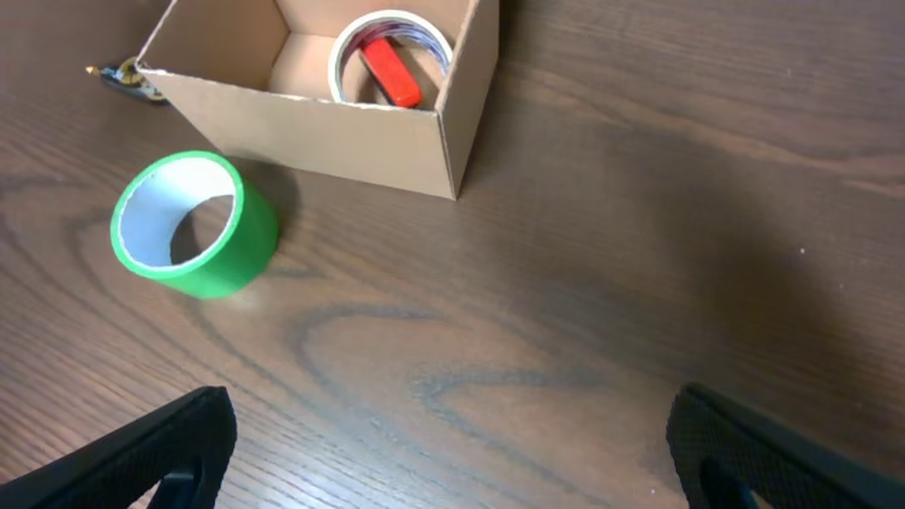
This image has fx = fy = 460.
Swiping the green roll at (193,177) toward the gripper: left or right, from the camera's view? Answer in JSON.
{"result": "right"}
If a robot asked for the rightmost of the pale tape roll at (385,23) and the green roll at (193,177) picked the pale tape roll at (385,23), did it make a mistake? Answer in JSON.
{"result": "no"}
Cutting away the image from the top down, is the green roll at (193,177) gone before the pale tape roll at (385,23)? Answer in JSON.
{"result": "no"}
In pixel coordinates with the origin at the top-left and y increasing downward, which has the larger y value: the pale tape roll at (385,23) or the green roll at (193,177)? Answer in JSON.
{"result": "the green roll"}
